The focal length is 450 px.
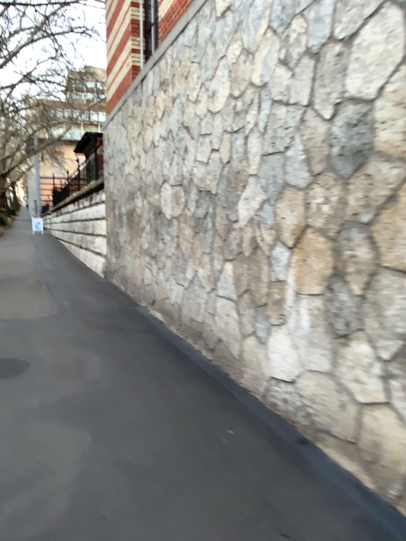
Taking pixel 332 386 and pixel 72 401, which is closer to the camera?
pixel 332 386

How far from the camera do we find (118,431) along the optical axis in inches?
126

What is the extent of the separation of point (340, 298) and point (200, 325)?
246 centimetres

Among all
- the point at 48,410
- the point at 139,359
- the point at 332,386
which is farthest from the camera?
the point at 139,359

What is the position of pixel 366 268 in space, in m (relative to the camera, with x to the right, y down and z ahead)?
(0.90, 0.02, 2.46)

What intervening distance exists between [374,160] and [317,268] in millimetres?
803

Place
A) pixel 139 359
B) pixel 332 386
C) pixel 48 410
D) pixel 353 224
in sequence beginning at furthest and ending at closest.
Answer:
pixel 139 359
pixel 48 410
pixel 332 386
pixel 353 224

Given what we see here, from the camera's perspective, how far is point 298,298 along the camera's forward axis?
3139 millimetres

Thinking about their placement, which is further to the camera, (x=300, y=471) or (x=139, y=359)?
(x=139, y=359)

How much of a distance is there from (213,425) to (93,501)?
1087 millimetres

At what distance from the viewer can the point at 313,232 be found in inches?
115

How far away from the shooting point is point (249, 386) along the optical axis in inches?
154

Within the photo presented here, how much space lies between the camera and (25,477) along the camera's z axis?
8.75 ft

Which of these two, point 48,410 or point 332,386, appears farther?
point 48,410

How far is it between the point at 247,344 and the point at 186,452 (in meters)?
1.25

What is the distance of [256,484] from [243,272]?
1823mm

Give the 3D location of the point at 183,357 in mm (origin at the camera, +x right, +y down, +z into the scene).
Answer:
(-197, 1004, 4840)

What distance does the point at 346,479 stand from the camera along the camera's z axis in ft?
8.34

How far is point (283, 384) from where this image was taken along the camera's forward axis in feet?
11.0

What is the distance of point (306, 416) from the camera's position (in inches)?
120

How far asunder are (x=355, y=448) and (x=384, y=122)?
182 centimetres

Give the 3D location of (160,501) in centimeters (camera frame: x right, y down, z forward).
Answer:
(-22, 127, 240)

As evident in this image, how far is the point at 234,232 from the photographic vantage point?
157 inches
